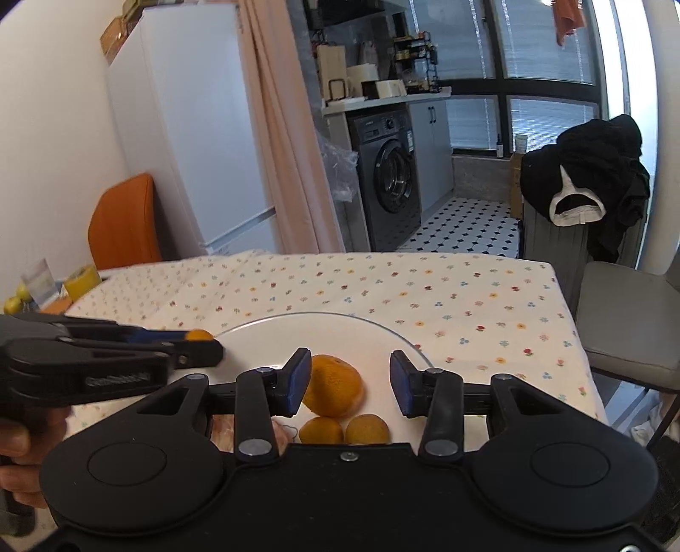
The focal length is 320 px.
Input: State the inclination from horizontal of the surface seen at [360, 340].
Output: 22 degrees.
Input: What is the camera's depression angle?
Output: 31 degrees.
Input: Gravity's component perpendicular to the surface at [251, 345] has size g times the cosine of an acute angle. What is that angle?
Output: 36 degrees.
